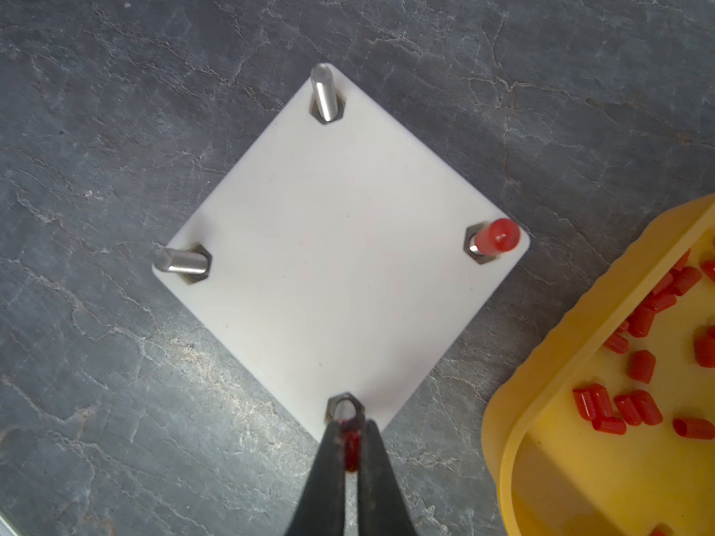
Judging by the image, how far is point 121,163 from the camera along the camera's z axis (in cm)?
24.5

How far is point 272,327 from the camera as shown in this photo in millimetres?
129

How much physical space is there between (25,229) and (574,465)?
1.380ft

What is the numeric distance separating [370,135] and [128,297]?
21.6cm

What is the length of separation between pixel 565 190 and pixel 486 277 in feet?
0.520

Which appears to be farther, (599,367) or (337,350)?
(599,367)

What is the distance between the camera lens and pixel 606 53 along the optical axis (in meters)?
0.244

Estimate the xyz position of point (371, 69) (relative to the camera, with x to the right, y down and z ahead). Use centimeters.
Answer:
(1.1, -14.0, 24.6)

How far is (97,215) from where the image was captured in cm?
24.3

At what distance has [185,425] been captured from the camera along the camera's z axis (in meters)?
0.235

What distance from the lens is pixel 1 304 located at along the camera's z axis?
0.241 metres

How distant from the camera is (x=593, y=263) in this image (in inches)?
9.30

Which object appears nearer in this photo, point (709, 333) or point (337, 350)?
point (337, 350)

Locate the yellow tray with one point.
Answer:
(537, 355)

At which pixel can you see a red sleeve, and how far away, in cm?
[497, 238], 11.0 cm

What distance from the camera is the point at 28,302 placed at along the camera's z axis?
0.241 metres

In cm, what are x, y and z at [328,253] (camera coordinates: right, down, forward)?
(-1.1, -0.5, 12.9)

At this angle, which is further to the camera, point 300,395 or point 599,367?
point 599,367

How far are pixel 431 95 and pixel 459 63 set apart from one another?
0.031 meters
